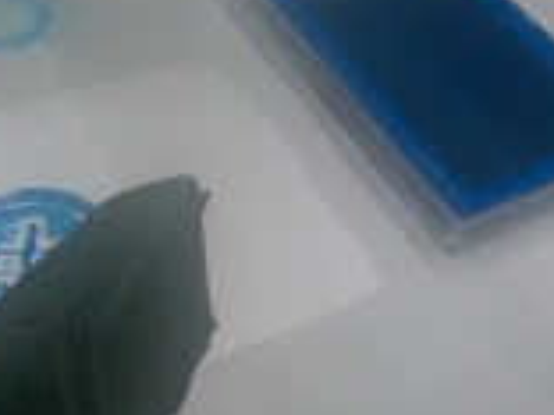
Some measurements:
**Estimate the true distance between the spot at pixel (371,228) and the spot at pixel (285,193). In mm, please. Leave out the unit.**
27

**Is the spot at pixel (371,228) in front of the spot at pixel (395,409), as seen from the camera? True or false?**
false

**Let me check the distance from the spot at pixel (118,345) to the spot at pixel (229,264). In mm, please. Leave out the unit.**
132

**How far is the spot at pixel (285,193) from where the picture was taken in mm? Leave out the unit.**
227

